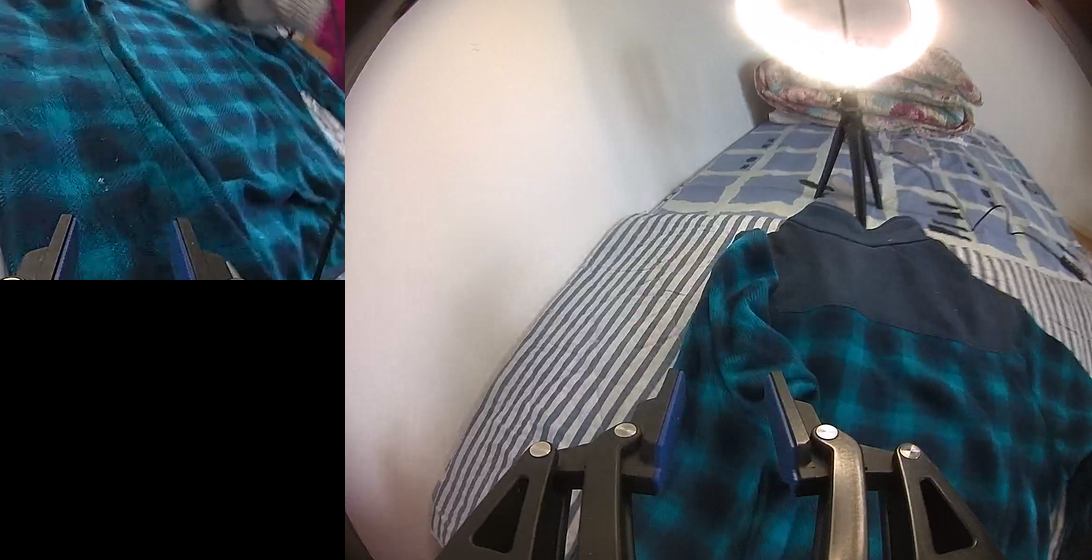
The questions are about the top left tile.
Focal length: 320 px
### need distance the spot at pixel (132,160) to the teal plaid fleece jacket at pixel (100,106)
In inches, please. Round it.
2 inches

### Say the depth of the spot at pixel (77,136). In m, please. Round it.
0.21 metres

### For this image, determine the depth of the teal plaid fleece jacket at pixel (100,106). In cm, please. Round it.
24 centimetres

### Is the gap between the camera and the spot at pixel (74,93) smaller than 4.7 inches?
no

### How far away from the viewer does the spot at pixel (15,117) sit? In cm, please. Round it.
20 centimetres

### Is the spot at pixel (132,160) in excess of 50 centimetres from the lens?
no

